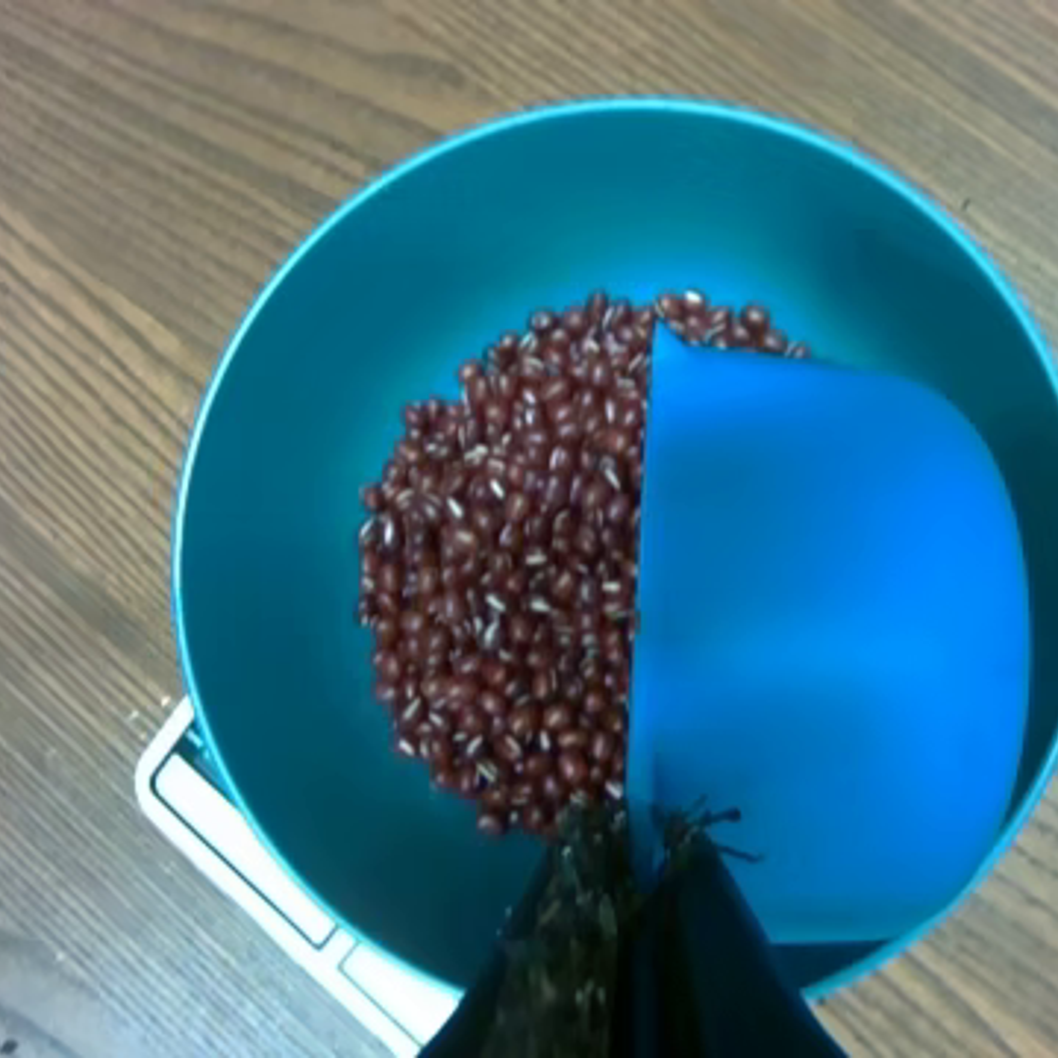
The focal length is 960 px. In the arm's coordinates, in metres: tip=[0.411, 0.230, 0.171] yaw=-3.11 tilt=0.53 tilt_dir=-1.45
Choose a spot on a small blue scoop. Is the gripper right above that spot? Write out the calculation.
Small blue scoop: at (827, 648)
Going straight down, the gripper lands at: (691, 708)
Offset right in the picture ≈ 0.018 m
Offset up in the picture ≈ 0.022 m
Picture right, in the arm's axes = (cos(yaw), sin(yaw)) = (cos(-3.11), sin(-3.11)) = (-1.000, -0.032)
Picture up, in the arm's axes = (-sin(yaw), cos(yaw)) = (0.032, -1.000)
Move = offset right × picture right + offset up × picture up = 0.018 × (-1.000, -0.032) + 0.022 × (0.032, -1.000) = (-0.017, -0.023) m
New position = tip + move = (0.411, 0.230) + (-0.017, -0.023) = (0.394, 0.207) m
Length of the move = √((-0.017)² + (-0.023)²) = 0.029 m
Lined up (within 0.02 m)? 0.029 ≥ 0.02, so no
